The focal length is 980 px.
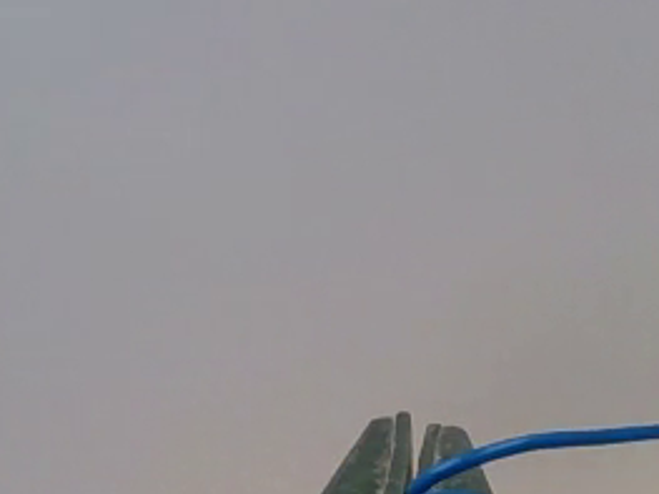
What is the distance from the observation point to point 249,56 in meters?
0.569

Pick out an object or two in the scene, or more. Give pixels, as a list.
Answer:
- blue wire (627, 432)

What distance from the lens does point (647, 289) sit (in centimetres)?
66.1

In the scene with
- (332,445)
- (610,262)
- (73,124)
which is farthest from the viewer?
(332,445)

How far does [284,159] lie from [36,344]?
0.196m

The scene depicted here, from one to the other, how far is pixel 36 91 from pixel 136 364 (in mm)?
183

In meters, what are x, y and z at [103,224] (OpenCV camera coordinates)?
(-0.131, -0.012, 0.604)

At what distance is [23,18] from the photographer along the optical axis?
0.550m

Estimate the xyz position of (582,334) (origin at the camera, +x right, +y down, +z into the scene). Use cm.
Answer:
(17.8, 6.1, 67.2)

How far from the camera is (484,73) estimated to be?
1.920ft

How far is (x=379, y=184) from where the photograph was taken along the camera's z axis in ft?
2.001

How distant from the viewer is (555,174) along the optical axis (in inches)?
24.28

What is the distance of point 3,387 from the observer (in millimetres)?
646

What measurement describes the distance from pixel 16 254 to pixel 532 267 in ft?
1.051

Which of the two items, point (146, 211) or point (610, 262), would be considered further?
point (610, 262)

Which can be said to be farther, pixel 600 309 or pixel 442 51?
pixel 600 309

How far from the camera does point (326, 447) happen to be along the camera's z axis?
694 millimetres

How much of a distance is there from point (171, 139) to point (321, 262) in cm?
11.9
